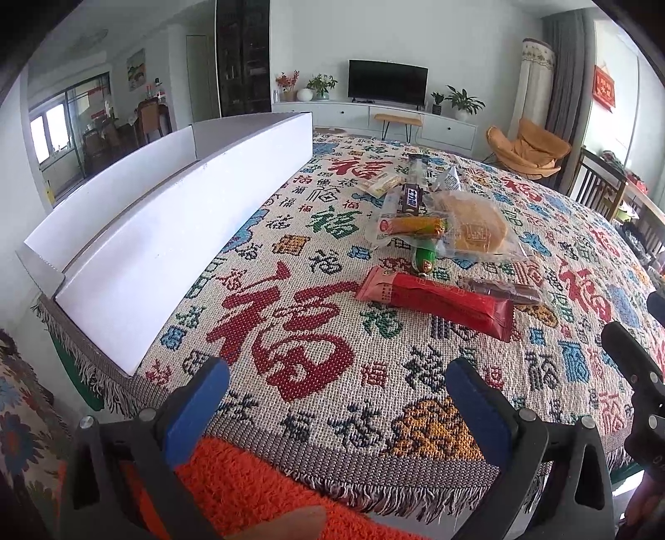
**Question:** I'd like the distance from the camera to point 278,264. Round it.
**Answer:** Roughly 25 centimetres

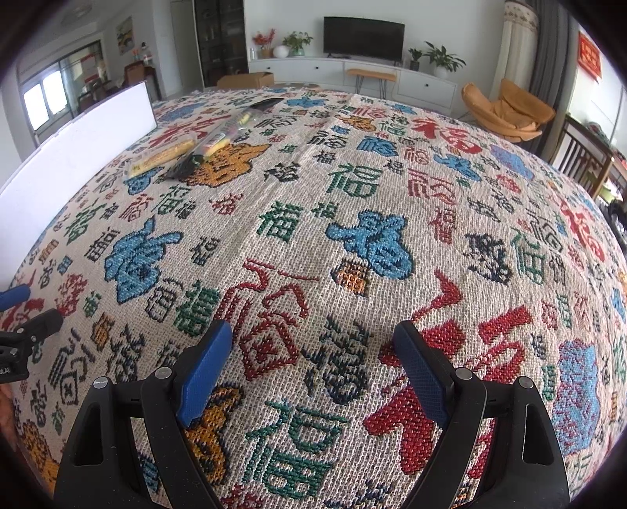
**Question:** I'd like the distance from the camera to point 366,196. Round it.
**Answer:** Roughly 18 centimetres

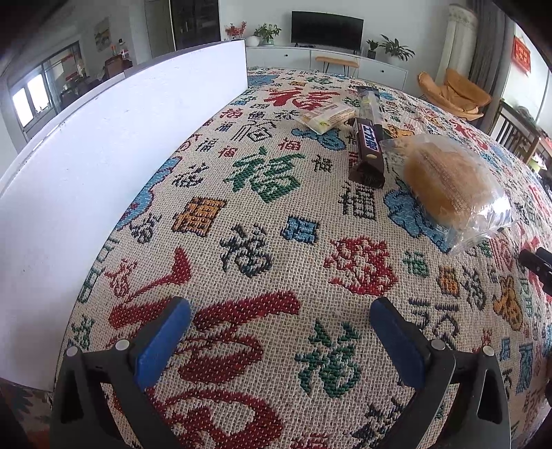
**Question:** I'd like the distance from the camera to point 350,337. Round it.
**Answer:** Roughly 10 centimetres

